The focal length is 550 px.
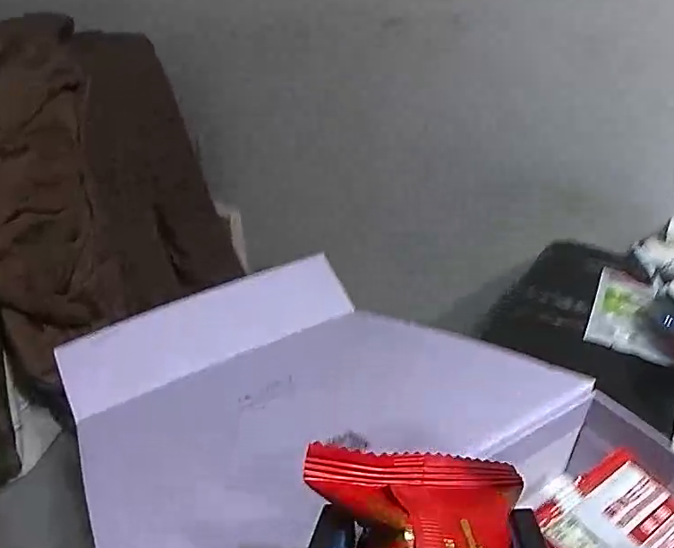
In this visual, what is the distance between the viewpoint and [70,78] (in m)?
0.558

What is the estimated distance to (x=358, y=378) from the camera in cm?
29.0

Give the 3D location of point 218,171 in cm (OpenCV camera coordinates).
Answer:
(-17.2, -15.1, 77.8)

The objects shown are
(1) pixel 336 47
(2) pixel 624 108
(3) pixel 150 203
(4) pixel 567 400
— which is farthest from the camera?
(3) pixel 150 203

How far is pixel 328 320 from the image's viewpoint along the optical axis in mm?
411

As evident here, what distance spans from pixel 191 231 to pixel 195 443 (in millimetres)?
498

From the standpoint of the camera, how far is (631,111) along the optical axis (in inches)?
17.22

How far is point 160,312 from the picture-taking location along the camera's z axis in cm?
38.1

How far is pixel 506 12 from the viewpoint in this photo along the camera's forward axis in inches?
18.46

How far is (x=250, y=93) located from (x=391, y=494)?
2.178 ft

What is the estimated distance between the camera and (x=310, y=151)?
0.672 meters

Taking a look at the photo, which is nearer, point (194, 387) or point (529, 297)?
point (194, 387)

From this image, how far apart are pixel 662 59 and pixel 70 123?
59.5cm

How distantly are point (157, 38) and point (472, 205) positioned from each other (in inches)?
20.67

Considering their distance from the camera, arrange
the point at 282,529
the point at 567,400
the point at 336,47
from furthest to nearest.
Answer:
the point at 336,47 → the point at 567,400 → the point at 282,529

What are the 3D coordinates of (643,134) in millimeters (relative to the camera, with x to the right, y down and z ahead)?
(272, -140, 440)

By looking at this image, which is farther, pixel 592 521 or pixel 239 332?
pixel 239 332

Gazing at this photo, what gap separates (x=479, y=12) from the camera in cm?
48.4

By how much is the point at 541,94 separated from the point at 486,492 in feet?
1.540

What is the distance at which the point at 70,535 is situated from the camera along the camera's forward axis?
50.7 centimetres

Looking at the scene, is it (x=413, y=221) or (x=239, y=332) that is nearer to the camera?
(x=239, y=332)

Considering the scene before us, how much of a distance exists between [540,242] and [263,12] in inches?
16.83

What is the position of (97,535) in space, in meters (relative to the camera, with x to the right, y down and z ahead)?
(-0.104, 0.101, 0.194)
